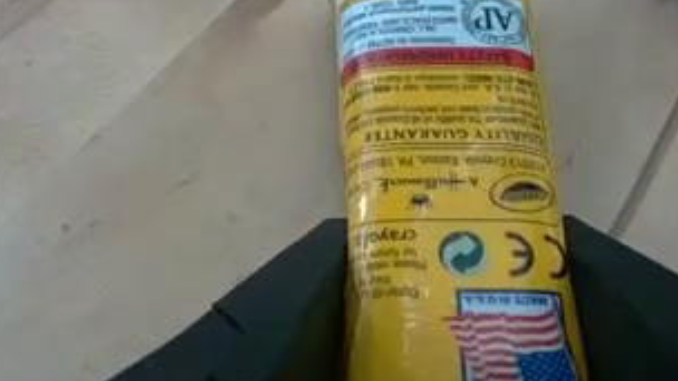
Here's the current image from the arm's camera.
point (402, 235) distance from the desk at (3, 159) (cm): 8
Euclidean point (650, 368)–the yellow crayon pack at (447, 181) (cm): 3
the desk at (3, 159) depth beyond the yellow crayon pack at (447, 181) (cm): 4
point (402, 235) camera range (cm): 9
